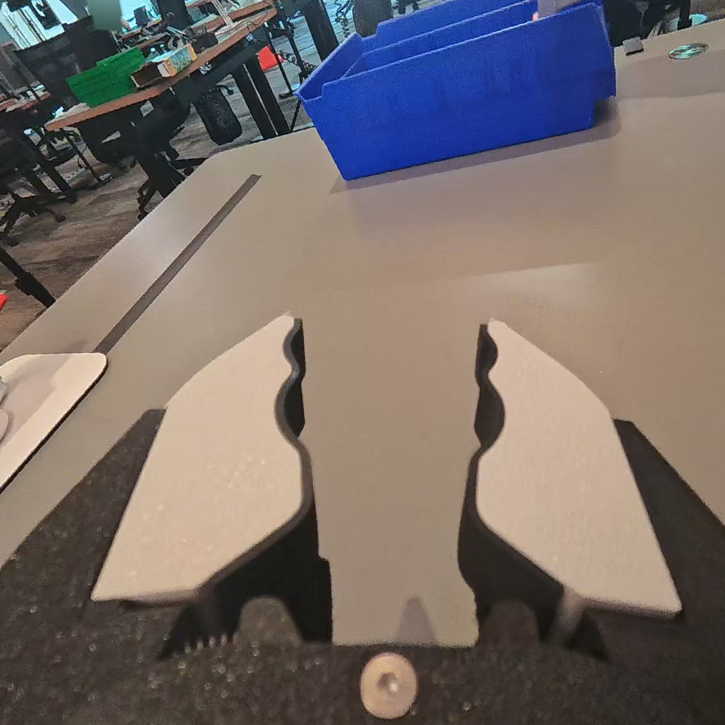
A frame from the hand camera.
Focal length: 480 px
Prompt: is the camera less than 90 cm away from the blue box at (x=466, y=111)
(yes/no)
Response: yes

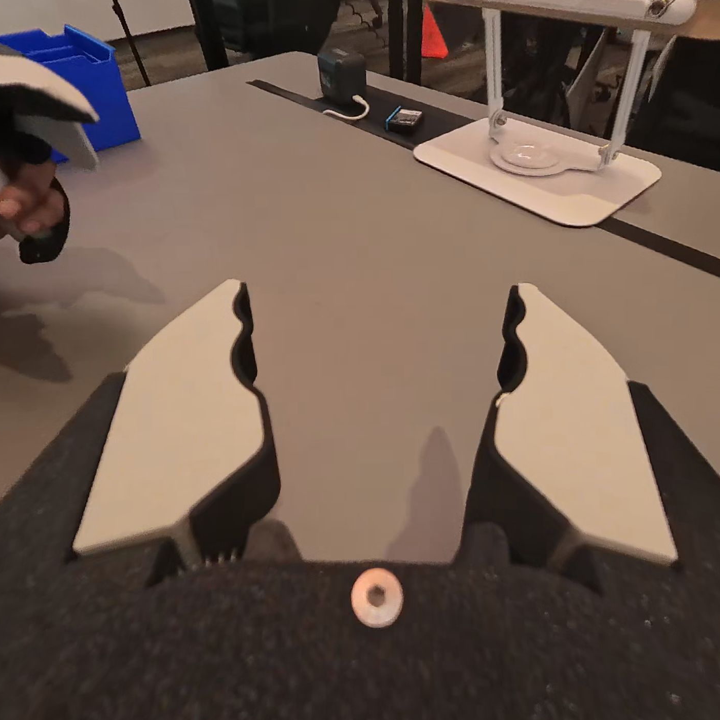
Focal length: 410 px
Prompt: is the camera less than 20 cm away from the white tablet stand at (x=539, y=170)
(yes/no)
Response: no

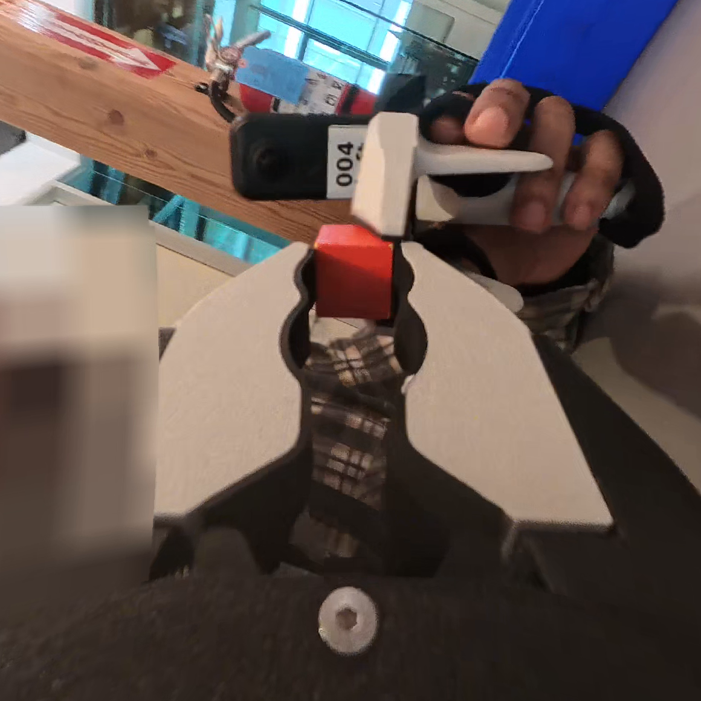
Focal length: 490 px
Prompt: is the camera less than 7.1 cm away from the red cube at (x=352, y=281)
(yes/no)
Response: no

